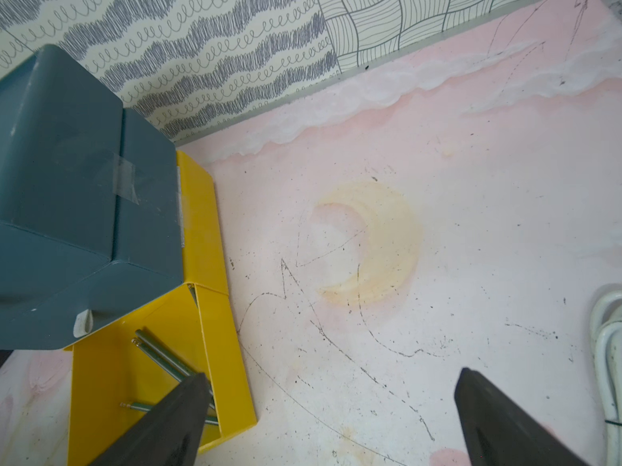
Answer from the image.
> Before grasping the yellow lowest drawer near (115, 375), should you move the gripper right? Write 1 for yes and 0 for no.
0
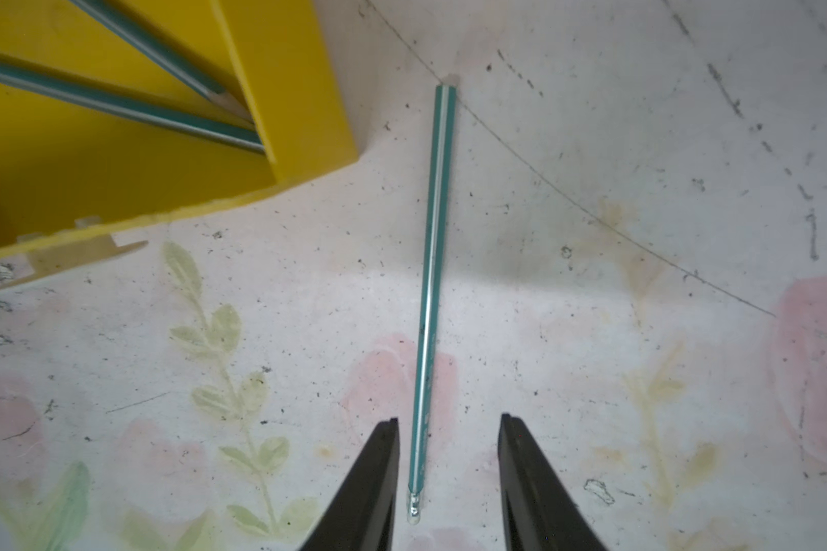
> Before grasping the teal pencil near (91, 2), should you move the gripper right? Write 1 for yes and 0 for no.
0
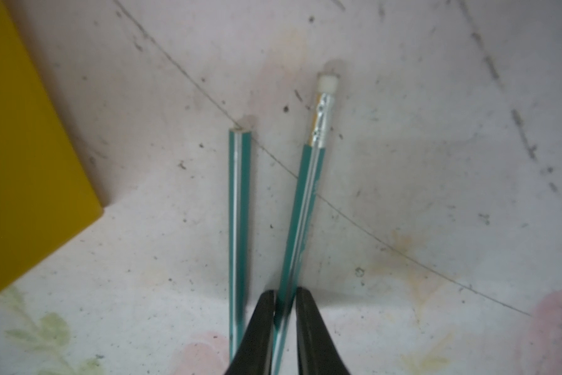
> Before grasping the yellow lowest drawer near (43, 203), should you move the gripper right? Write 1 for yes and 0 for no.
0
